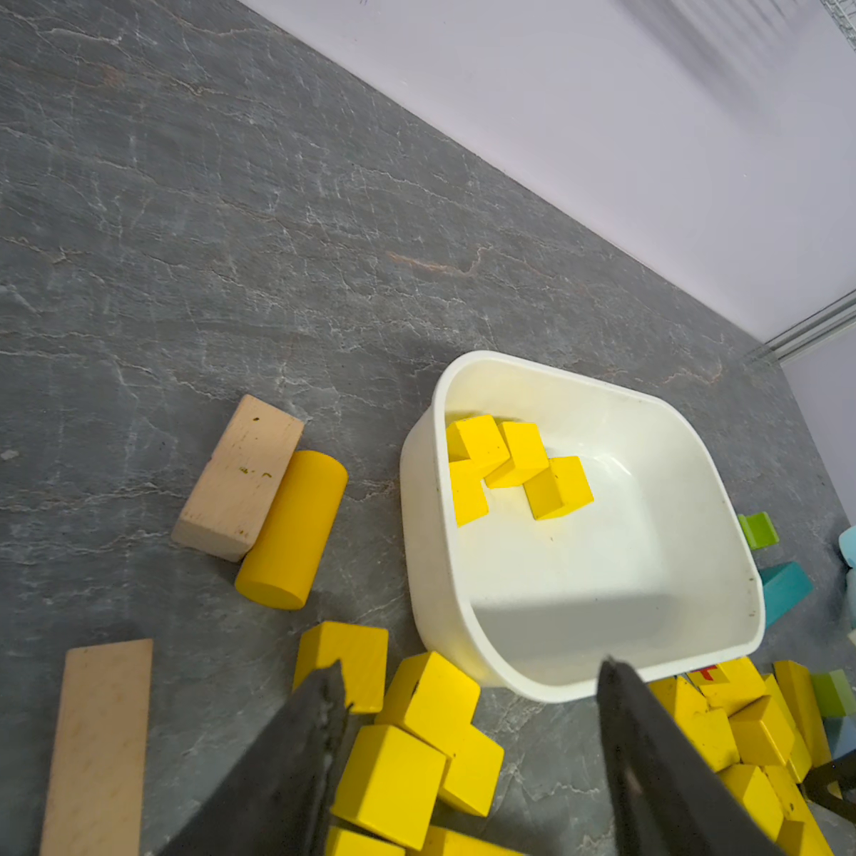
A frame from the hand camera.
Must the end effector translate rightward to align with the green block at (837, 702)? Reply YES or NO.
YES
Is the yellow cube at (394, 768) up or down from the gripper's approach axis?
down
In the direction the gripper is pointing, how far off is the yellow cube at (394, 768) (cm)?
4.7 cm
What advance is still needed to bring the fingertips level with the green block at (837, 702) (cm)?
18.6 cm
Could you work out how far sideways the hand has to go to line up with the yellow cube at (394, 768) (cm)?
2.5 cm left
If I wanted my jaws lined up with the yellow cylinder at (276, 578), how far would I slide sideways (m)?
0.074 m left
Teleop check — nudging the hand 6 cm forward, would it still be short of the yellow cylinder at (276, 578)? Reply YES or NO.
YES
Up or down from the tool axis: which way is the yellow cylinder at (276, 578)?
down
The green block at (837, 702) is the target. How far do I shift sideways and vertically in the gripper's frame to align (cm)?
30.3 cm right, 27.5 cm down
